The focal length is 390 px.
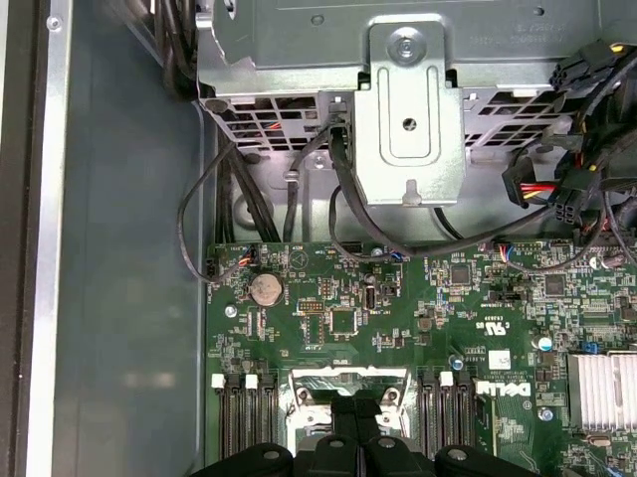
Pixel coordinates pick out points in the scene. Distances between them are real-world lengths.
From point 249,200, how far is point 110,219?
12.0 cm

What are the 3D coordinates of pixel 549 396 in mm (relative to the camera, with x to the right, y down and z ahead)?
(142, 94, 239)

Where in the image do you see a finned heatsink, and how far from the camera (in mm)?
[601,387], 230 mm

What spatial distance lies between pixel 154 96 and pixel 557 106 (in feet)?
0.646

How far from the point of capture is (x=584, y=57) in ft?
0.532

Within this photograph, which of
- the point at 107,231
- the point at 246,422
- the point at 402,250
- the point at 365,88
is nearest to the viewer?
the point at 107,231

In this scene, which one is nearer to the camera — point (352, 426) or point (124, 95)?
point (352, 426)

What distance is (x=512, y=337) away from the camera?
0.243m

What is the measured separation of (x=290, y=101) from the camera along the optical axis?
0.192m

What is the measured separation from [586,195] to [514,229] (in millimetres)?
72

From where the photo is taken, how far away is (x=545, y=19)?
0.176 metres

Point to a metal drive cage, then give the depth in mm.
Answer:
[408,109], 175 mm

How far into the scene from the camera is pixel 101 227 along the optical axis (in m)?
0.146

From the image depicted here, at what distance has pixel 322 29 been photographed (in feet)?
0.593

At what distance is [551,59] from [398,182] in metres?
0.089

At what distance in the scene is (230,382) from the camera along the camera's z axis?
0.765ft

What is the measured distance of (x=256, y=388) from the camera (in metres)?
0.235

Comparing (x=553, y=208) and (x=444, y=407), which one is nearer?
(x=553, y=208)

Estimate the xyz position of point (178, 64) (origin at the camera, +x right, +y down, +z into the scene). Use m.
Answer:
(-0.067, -0.086, 0.187)
